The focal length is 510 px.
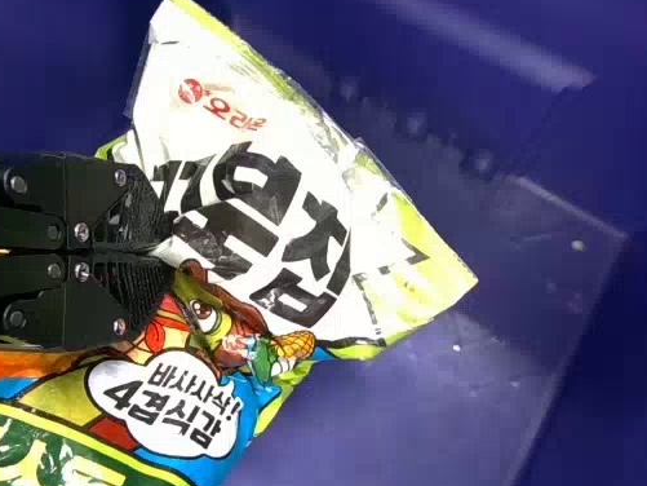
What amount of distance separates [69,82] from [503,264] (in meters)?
0.269

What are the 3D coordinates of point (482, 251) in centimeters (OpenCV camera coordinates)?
(9.8, 0.5, 31.2)

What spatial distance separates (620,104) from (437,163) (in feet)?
0.373

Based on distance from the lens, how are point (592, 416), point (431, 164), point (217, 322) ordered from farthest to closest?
1. point (431, 164)
2. point (592, 416)
3. point (217, 322)

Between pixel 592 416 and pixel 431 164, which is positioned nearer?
pixel 592 416

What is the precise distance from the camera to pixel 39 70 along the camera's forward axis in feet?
0.858

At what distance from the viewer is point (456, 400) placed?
0.283m

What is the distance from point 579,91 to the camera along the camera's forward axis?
25.6cm

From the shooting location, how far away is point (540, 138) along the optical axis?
29.2 centimetres

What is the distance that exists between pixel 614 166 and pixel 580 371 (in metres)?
0.116

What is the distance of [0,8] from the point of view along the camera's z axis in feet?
0.758

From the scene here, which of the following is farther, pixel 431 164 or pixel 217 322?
pixel 431 164

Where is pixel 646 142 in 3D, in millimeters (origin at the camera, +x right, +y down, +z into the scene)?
(167, -52, 257)

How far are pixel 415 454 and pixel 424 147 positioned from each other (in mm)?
190

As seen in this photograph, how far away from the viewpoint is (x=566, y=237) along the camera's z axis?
12.26 inches

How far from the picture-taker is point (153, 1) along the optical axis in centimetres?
29.6

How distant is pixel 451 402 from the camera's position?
28.3cm

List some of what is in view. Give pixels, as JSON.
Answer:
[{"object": "snack bag", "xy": [297, 220]}]
